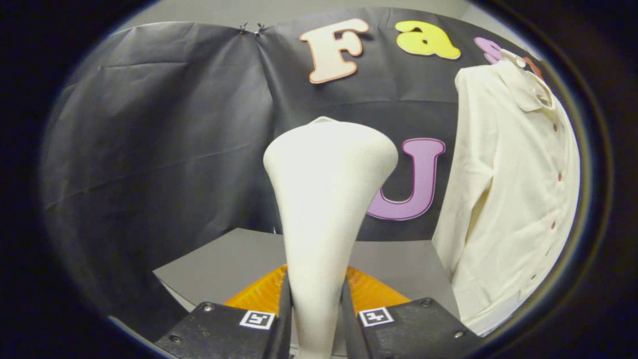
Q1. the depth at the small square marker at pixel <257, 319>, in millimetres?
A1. 55 mm

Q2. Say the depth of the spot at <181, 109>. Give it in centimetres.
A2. 39.8 cm

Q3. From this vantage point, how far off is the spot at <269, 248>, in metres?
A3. 0.363 m

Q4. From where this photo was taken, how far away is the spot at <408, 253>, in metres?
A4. 0.291 m

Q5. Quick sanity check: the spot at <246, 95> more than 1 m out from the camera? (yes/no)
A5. no

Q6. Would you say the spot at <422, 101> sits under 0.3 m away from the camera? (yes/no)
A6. no

